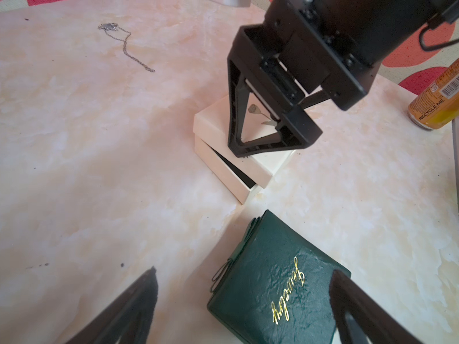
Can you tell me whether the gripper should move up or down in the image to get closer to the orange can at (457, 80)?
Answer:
Up
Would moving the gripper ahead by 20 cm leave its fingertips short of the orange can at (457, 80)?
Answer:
Yes
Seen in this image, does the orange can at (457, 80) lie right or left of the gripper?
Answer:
Right
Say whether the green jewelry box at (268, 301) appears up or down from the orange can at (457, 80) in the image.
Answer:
Down
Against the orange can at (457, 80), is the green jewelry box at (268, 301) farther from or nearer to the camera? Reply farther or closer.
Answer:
Closer
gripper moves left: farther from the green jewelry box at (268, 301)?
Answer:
Yes
